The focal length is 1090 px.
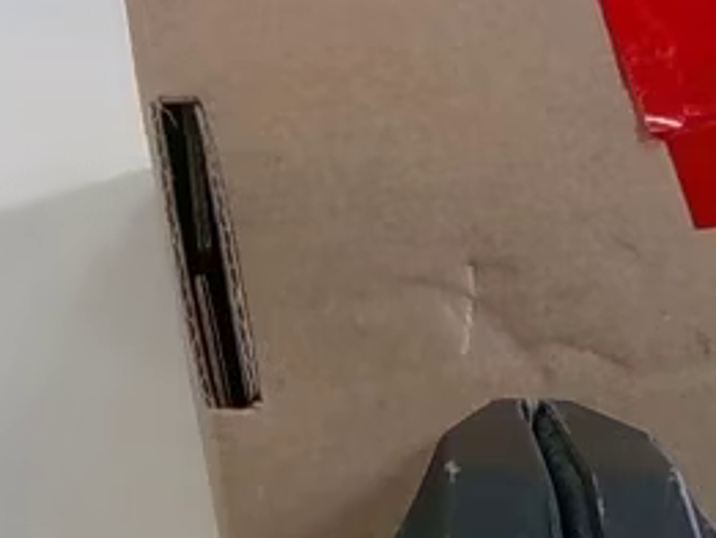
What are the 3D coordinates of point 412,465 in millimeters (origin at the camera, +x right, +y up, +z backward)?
(5, -18, -99)

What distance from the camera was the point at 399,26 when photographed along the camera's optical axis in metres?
0.12

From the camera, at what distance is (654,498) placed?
74 mm

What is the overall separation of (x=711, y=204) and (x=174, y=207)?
5.5cm

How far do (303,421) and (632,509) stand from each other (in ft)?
0.12

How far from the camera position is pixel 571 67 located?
0.377 ft

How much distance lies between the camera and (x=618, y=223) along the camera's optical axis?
10.9 cm

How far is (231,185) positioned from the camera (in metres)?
0.11

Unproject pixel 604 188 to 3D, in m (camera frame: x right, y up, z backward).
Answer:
(0.025, 0.008, -0.111)

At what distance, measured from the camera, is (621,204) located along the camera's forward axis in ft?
0.36

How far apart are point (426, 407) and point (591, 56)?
43mm

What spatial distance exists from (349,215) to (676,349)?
3.5 centimetres

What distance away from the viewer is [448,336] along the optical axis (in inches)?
4.10

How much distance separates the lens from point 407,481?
98mm

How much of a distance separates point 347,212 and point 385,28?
22 mm

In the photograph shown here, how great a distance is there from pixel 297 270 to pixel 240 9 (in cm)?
3.0

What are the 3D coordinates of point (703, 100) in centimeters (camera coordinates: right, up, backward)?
(3.7, 1.8, -11.4)

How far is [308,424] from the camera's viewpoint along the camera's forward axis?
100 mm
